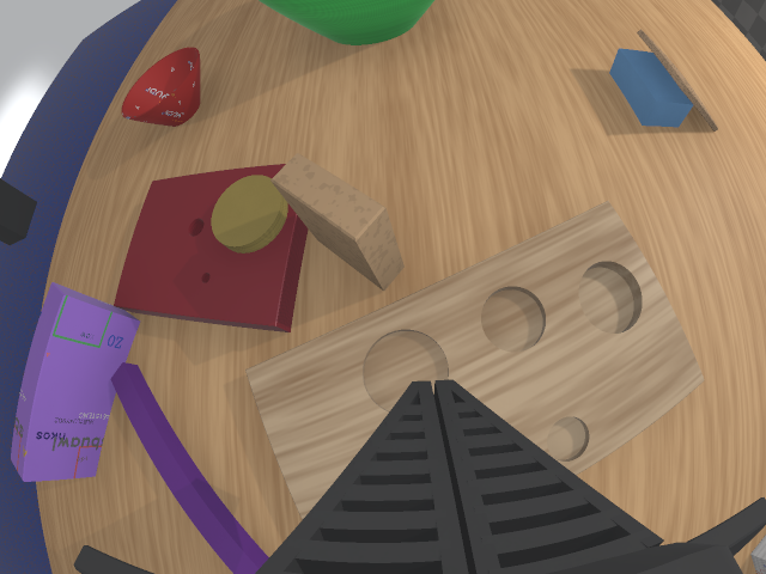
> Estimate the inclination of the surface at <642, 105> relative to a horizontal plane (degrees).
roughly 90°
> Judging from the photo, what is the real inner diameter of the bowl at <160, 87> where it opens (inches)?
roughly 3.0 inches
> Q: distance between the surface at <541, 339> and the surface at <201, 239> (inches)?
roughly 7.1 inches
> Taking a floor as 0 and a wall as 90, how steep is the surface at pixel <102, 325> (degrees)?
roughly 90°
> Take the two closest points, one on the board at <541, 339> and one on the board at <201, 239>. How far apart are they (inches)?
roughly 0.5 inches
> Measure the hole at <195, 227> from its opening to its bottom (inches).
roughly 0.4 inches
